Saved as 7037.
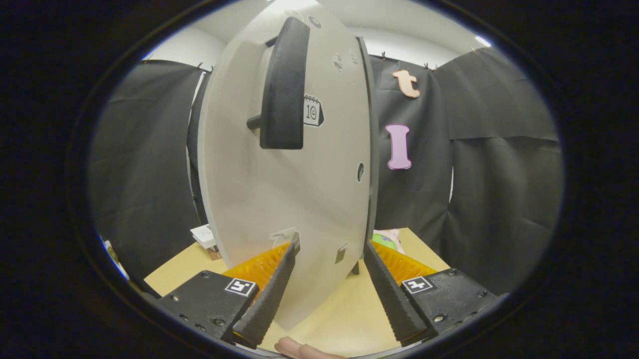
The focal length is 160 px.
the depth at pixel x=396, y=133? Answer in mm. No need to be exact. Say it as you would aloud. Eight hundred ninety-six millimetres
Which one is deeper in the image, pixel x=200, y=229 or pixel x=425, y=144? Pixel x=425, y=144
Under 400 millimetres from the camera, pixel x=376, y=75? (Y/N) N
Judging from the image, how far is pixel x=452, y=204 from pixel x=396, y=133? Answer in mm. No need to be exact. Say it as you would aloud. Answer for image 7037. Seven hundred thirty-three millimetres
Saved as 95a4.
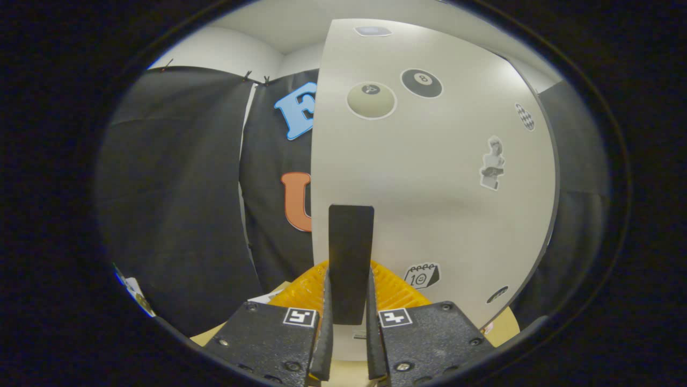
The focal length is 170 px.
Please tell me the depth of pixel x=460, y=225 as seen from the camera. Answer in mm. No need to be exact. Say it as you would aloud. One hundred forty-nine millimetres
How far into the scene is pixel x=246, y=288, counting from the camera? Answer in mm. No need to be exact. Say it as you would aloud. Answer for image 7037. Sixty-four millimetres
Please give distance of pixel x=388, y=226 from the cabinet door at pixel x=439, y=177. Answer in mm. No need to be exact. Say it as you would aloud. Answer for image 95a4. Seventy-three millimetres
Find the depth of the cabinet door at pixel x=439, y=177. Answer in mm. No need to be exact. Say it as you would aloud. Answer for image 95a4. One hundred forty-seven millimetres
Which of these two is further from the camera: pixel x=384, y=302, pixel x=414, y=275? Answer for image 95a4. Pixel x=414, y=275
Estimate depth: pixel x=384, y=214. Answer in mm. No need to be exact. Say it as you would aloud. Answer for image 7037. One thousand twenty-one millimetres
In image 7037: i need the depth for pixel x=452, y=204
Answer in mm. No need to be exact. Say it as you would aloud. Eight hundred ninety-seven millimetres
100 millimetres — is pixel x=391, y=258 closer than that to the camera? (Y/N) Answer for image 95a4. N
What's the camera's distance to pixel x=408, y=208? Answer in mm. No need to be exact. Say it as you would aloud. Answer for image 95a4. One hundred fifty-one millimetres
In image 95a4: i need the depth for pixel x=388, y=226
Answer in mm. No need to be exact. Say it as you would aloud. One hundred fifty-two millimetres
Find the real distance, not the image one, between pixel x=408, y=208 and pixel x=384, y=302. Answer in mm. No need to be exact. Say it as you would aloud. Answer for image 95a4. Ninety-eight millimetres
